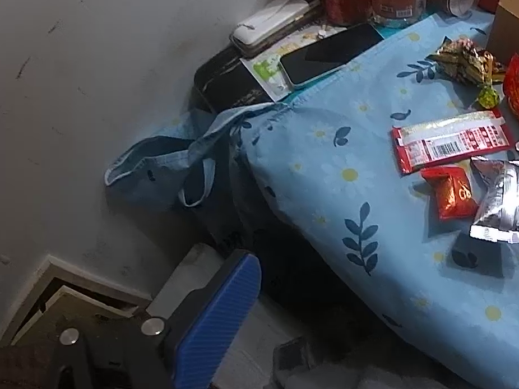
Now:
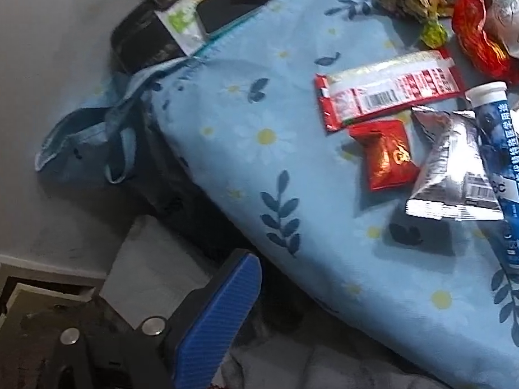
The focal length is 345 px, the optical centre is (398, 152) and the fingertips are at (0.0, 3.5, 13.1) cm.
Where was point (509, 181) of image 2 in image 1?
out of view
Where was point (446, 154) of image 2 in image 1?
[501, 191]
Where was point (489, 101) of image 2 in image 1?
out of view
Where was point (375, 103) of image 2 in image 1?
[442, 153]
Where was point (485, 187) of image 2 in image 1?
out of view
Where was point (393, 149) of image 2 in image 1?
[458, 188]
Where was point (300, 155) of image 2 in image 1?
[378, 191]
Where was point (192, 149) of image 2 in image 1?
[281, 180]
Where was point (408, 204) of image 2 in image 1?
[471, 229]
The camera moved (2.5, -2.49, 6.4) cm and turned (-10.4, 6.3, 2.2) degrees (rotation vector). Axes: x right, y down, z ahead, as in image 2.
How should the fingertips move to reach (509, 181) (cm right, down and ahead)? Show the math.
In image 1: out of view, so can't triangulate
Estimated depth ≈ 25.2 cm
Right of the camera ≈ 8.4 cm
Down from the camera ≈ 2.2 cm
From the fingertips = (right, down, depth) - fingertips = (8.4, 2.2, 25.2) - (0.0, 3.5, 13.1) = (8.4, -1.3, 12.1) cm
Is that point where the fingertips would close? no
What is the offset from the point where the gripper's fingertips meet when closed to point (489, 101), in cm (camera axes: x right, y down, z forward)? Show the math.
In image 1: out of view, so can't triangulate
Estimated depth ≈ 25.4 cm
Right of the camera = (x - centre x) * depth / focal length = (489 - 398) * 25.4 / 345 = 6.7 cm
Down from the camera = (y - centre y) * depth / focal length = (101 - 152) * 25.4 / 345 = -3.8 cm
From the fingertips = (right, down, depth) - fingertips = (6.7, -3.8, 25.4) - (0.0, 3.5, 13.1) = (6.7, -7.3, 12.3) cm
Is that point where the fingertips would close? no
